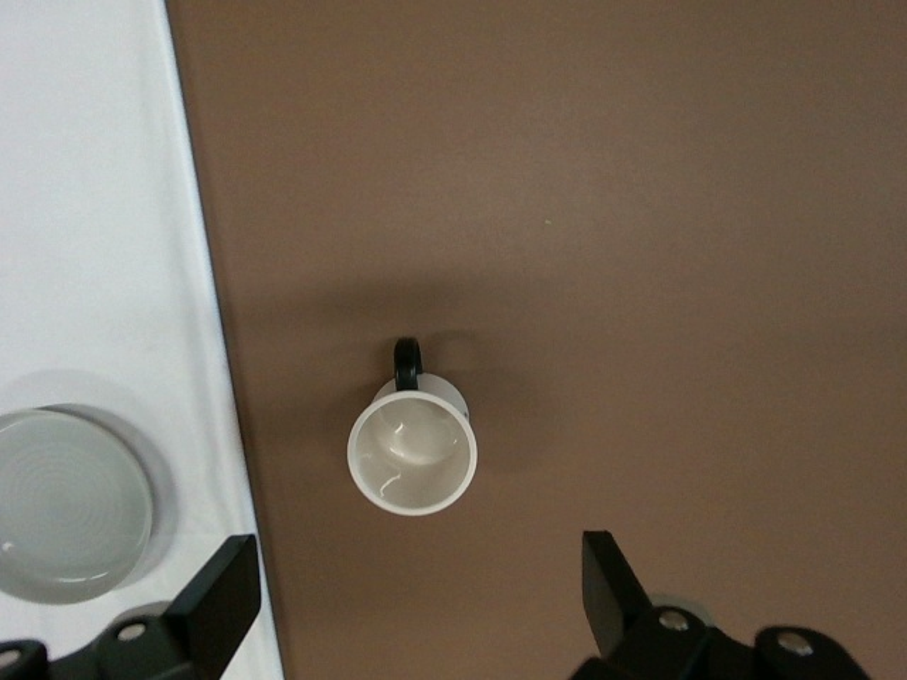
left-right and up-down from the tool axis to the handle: Left: 1in, up: 1in
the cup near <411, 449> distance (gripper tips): 13in
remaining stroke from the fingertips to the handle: 11in
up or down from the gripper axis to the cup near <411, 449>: Down
